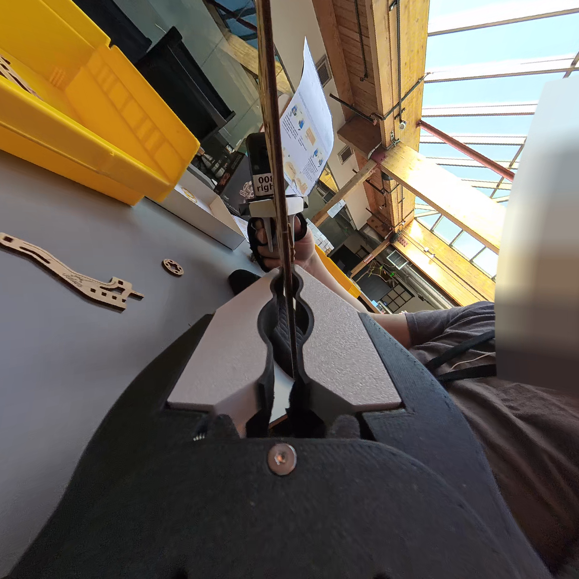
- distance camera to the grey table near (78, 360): 12 cm
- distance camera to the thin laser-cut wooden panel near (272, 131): 9 cm
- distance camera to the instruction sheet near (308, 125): 79 cm
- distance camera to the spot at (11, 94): 15 cm
